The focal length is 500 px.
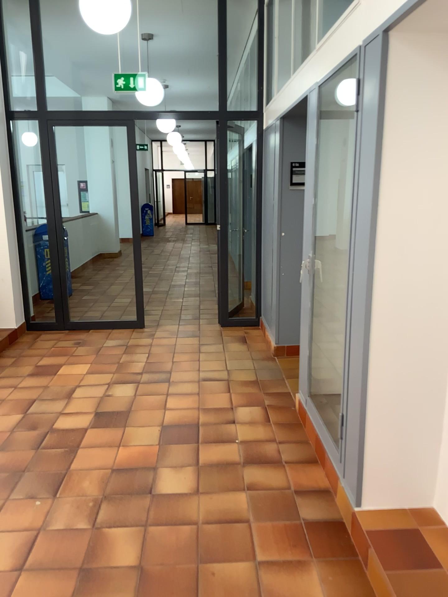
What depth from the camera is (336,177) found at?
10.6ft

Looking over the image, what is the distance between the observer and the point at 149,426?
3314mm

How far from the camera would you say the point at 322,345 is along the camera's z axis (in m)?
3.48

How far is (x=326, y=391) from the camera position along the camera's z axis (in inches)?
135

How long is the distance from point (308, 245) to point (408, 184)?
1329 millimetres

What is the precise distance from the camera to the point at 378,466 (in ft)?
7.51

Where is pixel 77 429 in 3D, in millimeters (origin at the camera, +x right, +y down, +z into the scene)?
(-967, 908, 3281)

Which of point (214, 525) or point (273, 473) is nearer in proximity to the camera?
point (214, 525)

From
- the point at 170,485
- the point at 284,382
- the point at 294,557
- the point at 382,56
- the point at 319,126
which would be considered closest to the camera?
the point at 382,56

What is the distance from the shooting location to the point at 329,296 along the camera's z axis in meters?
3.38

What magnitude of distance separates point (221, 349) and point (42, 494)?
2464 millimetres

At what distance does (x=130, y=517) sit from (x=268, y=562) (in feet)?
2.31

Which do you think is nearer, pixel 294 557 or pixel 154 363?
pixel 294 557

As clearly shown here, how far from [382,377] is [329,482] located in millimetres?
814

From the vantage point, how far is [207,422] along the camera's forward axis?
11.1 ft

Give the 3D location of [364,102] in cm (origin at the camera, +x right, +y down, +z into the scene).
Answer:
(58, -78, 203)

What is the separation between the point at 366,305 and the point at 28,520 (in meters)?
1.89

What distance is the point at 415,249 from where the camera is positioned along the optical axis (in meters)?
2.08

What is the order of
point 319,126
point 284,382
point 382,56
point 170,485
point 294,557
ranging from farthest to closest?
1. point 284,382
2. point 319,126
3. point 170,485
4. point 294,557
5. point 382,56

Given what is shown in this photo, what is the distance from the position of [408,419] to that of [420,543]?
1.65 feet

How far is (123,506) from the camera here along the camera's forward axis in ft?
8.18

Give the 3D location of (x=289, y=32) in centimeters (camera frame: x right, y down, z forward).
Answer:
(44, -174, 332)

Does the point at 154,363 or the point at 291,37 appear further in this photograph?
the point at 154,363
